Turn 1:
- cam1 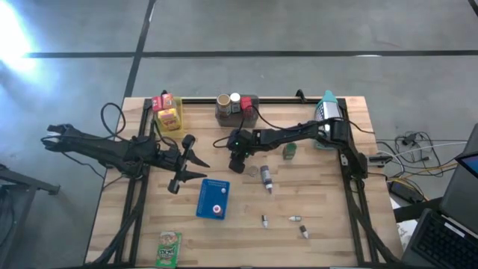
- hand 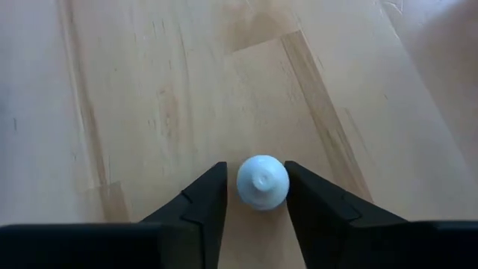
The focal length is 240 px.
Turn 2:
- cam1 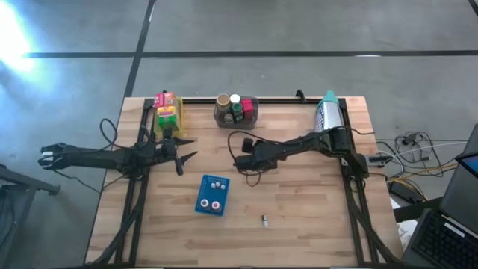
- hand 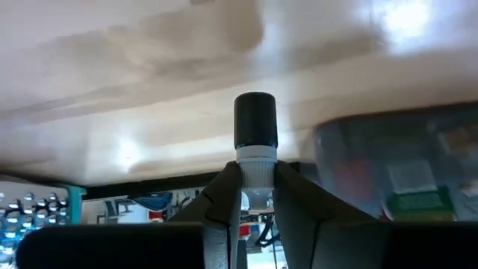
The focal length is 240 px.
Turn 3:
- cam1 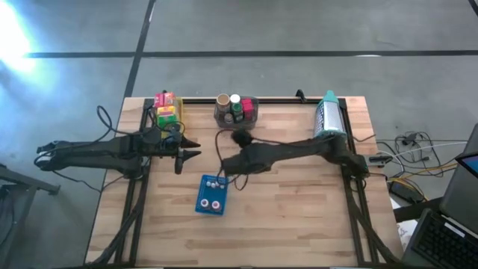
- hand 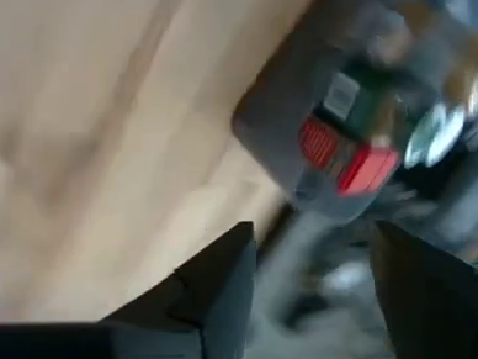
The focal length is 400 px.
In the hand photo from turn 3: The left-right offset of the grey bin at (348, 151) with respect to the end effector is 0.037 m to the right.
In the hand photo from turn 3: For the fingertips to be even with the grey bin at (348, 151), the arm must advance 0.195 m.
